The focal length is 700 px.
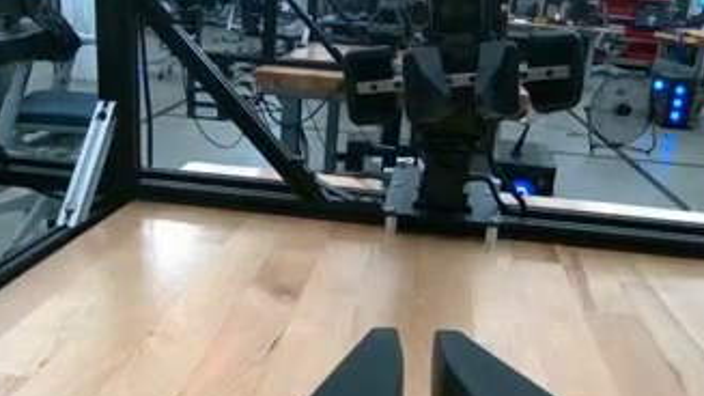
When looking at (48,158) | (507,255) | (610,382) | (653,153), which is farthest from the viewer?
(653,153)

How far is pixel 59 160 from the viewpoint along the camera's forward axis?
2.745 feet

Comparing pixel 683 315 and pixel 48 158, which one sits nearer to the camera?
pixel 683 315

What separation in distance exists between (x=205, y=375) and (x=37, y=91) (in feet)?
8.32

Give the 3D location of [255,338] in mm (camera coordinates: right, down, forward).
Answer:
(-70, 102, 499)

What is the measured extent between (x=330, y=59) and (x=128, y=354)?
1962 mm

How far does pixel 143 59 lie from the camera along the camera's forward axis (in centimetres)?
79.9

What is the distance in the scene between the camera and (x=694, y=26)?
482.4 cm

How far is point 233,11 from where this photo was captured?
8.083 ft

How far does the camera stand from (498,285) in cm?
63.2

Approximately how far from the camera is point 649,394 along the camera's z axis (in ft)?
1.51

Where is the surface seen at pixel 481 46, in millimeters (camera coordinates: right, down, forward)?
(105, -122, 575)

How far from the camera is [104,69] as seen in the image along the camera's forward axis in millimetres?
764

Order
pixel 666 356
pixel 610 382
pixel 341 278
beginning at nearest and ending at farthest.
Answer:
pixel 610 382 < pixel 666 356 < pixel 341 278

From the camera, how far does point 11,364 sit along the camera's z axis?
44.2 centimetres

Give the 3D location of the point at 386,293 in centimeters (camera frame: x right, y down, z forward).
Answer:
(2.9, 8.2, 59.3)

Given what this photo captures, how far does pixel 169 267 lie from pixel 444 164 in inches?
12.39

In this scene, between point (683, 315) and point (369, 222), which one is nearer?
point (683, 315)

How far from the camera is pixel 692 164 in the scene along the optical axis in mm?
4413

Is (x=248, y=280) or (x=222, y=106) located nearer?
(x=248, y=280)

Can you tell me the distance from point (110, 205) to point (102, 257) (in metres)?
0.15

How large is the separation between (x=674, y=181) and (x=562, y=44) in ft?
12.57

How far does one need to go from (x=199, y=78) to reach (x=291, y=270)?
0.26 meters
